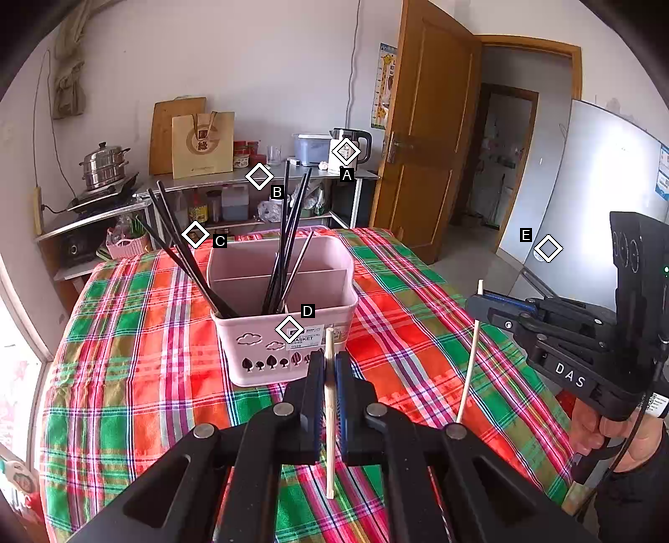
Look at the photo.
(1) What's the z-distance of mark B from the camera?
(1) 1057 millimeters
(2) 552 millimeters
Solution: (1) 1057 millimeters
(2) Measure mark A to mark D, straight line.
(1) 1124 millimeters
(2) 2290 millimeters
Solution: (1) 1124 millimeters
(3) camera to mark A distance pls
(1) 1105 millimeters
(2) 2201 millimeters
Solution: (1) 1105 millimeters
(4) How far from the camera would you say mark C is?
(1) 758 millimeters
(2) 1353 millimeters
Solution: (2) 1353 millimeters
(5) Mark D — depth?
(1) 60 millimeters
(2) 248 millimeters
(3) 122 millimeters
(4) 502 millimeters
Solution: (2) 248 millimeters
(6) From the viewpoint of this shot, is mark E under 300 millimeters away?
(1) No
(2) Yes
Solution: (1) No
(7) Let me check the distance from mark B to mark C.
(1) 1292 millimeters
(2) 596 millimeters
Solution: (2) 596 millimeters
